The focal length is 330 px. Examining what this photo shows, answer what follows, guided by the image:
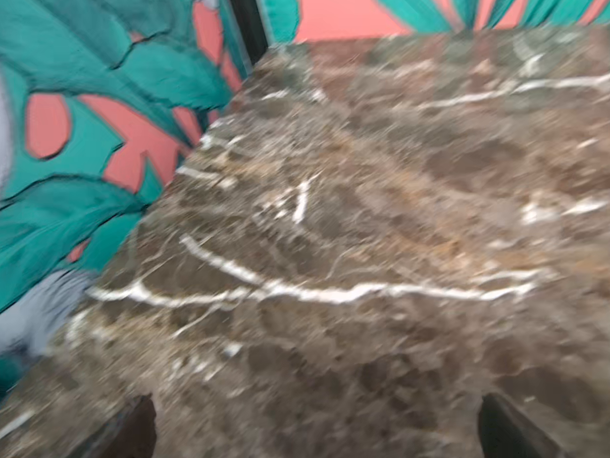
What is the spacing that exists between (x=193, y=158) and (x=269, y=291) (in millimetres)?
171

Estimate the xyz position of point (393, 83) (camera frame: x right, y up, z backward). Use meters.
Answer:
(0.087, 0.133, -0.321)

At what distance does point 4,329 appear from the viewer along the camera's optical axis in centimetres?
24.2

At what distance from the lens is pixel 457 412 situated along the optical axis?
0.149 metres

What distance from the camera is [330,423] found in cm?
15.9

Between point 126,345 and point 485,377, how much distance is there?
20.4 centimetres

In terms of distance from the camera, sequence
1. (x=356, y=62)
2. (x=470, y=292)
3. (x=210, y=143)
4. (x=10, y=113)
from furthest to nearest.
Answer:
(x=356, y=62)
(x=210, y=143)
(x=10, y=113)
(x=470, y=292)

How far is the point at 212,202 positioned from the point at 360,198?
0.121 meters

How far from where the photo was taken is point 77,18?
258 mm

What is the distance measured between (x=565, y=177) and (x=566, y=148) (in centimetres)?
2.8

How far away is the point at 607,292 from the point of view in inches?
6.46

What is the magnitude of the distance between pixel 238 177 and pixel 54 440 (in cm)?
19.7

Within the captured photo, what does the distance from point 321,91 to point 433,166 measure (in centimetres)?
15.6

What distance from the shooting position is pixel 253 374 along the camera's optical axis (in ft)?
0.597

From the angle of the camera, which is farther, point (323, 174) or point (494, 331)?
point (323, 174)

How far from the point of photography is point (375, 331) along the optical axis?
0.590ft

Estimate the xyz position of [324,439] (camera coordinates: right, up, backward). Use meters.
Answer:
(0.009, -0.091, -0.156)

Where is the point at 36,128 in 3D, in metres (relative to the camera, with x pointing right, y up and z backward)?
(-0.193, 0.068, -0.243)

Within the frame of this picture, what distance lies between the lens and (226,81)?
1.408 feet

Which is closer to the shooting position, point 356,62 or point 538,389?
point 538,389

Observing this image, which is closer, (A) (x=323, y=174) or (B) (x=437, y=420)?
(B) (x=437, y=420)

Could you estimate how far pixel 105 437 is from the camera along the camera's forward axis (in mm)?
79

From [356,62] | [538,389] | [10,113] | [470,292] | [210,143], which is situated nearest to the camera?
[538,389]
